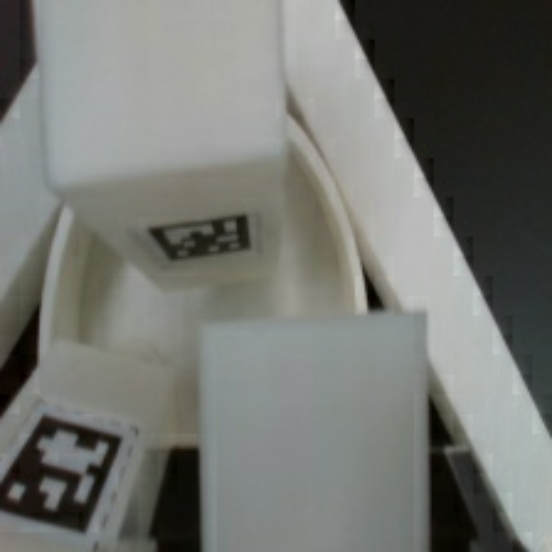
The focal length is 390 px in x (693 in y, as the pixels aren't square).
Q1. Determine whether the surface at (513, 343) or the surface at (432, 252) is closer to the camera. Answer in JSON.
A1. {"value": "surface at (432, 252)"}

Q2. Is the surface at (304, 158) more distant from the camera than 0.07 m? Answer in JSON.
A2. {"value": true}

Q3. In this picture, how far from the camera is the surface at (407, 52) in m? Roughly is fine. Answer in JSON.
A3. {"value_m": 0.15}

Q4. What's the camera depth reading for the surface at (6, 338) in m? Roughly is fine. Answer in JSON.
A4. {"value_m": 0.13}

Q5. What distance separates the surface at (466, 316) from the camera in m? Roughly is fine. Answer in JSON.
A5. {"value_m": 0.13}

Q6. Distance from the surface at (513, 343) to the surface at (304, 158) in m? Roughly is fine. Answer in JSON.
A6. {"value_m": 0.10}

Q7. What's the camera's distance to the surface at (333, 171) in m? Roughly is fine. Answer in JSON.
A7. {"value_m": 0.12}

